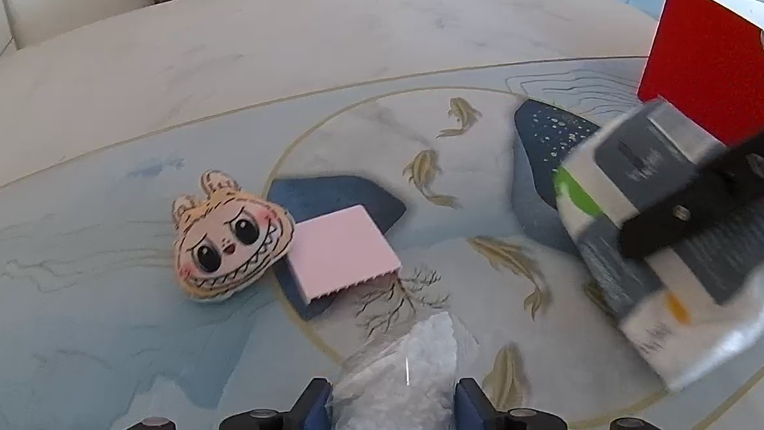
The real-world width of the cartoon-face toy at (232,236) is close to 5 centimetres.
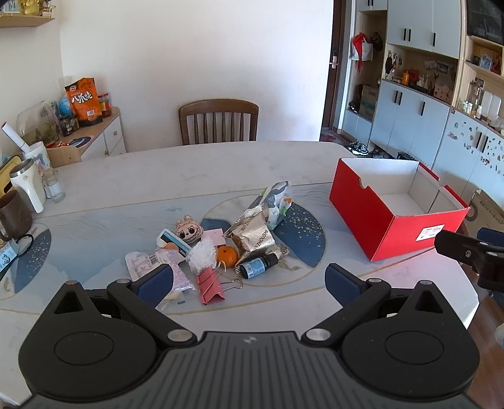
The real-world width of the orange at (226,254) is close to 3 centimetres.
